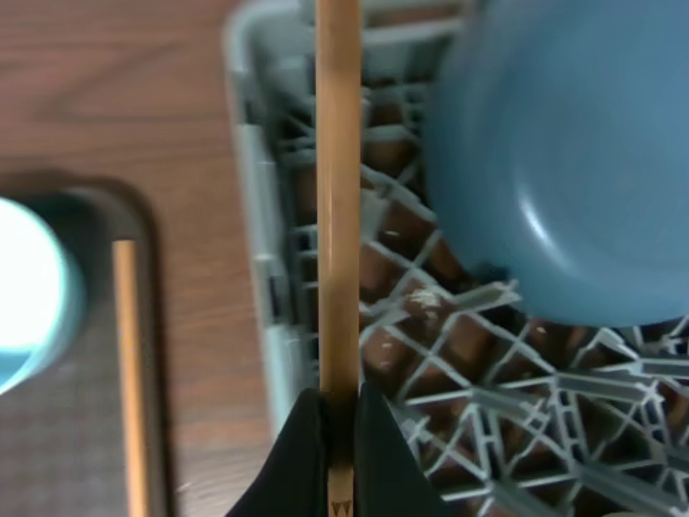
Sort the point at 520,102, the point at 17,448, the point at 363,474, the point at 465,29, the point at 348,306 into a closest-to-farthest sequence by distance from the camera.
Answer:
the point at 363,474 < the point at 348,306 < the point at 520,102 < the point at 465,29 < the point at 17,448

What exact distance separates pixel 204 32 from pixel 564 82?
0.839ft

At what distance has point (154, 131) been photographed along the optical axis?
12.61 inches

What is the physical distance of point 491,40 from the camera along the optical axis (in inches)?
8.33

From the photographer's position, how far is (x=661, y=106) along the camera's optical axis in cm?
20.3

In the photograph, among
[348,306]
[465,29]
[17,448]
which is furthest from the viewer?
[17,448]

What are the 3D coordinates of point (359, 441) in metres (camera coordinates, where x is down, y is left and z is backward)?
(0.027, -0.002, -0.070)

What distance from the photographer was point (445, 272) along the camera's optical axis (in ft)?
1.000

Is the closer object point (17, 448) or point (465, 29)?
point (465, 29)

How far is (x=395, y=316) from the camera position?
29.7cm

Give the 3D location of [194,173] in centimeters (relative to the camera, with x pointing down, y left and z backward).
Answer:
(-5.9, 10.3, -31.5)

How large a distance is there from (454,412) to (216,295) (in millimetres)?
165

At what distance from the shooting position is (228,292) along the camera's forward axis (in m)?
0.301

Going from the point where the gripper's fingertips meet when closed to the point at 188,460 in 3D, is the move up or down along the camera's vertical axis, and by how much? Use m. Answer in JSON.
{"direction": "down", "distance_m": 0.089}

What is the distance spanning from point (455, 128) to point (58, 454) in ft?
0.969

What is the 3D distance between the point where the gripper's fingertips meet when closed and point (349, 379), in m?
0.013

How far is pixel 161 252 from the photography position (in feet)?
0.998

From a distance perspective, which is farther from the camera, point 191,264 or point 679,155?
point 191,264

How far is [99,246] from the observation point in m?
0.301

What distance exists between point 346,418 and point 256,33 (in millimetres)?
212

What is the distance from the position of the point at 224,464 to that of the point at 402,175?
21.1cm

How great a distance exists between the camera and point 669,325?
0.937 feet

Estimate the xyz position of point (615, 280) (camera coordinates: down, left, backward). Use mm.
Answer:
(10, -123, -215)

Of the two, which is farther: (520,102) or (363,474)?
(520,102)

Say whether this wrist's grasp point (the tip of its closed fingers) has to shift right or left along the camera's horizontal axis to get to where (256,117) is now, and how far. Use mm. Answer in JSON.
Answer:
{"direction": "left", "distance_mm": 42}

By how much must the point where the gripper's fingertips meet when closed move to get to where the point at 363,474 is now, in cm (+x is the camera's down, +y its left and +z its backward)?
(-0.6, -0.6, 3.4)

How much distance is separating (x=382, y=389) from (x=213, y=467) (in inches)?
4.47
